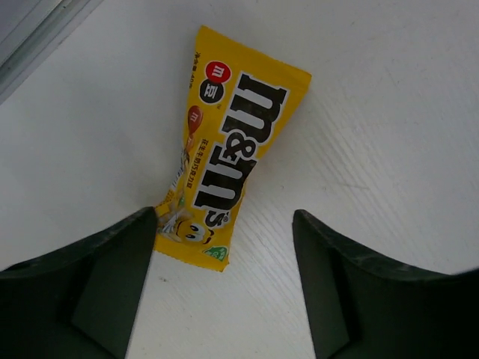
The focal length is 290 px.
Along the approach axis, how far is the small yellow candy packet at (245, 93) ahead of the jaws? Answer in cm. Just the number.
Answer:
4.9
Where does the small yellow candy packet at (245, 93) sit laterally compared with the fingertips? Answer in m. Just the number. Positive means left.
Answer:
-0.011
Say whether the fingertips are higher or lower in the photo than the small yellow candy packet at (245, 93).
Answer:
lower
